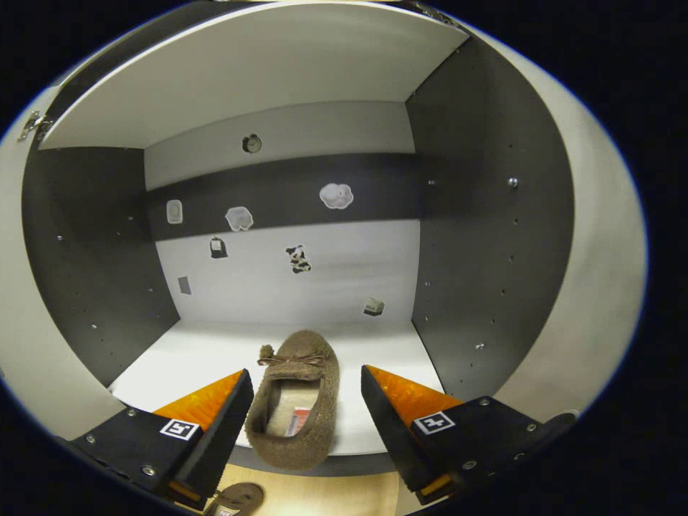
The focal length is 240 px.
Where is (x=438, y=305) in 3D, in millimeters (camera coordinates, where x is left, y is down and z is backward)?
(-132, 71, -288)

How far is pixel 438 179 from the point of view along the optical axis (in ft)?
0.815

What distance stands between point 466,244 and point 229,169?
0.343 metres

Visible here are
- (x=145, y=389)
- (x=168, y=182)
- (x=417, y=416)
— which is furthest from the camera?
(x=168, y=182)

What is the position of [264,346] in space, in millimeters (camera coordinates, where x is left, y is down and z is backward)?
(87, 115, -230)

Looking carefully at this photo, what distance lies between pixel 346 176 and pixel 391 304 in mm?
259

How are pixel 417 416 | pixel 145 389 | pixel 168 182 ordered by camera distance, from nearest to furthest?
pixel 417 416
pixel 145 389
pixel 168 182

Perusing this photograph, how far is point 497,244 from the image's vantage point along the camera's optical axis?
0.489 ft

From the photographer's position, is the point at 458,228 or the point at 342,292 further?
the point at 342,292

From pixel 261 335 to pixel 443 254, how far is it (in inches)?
13.15

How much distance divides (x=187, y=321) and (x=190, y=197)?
0.992 feet

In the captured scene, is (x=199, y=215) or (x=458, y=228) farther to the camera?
(x=199, y=215)

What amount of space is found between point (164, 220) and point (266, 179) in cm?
21.6

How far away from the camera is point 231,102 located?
219 millimetres

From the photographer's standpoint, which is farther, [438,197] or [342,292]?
[342,292]

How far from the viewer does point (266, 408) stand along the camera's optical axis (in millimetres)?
174

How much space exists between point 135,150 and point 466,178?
51.4cm

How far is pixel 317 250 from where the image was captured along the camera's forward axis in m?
0.360

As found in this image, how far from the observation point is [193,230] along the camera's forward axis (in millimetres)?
328

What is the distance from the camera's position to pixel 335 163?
312 millimetres

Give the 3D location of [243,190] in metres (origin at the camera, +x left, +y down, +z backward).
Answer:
(0.152, -0.122, -0.314)

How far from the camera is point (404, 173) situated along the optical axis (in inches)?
12.69

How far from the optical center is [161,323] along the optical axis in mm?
323
